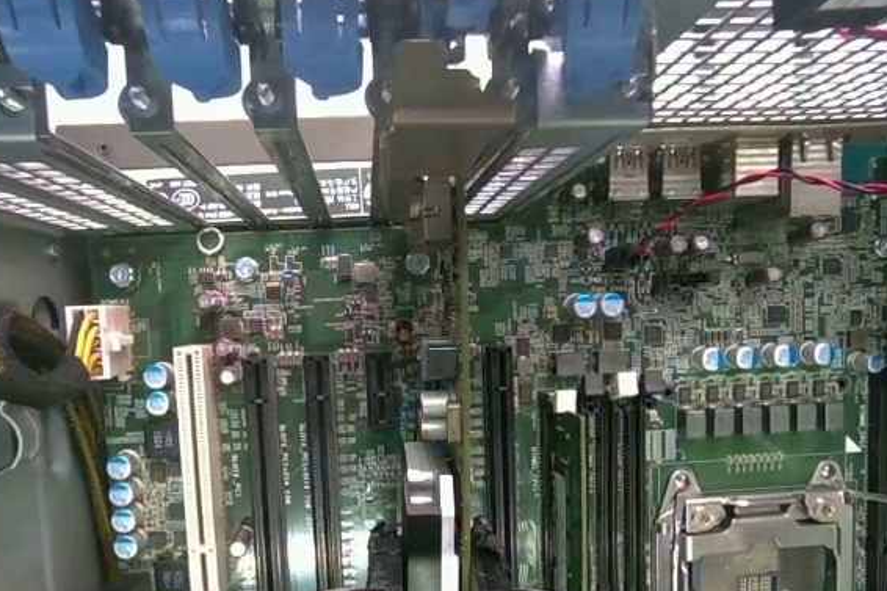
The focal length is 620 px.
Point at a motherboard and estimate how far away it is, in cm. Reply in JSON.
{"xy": [671, 402], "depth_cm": 22.1}
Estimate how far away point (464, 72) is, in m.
0.102
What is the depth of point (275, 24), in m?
0.095
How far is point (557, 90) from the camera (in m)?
0.103
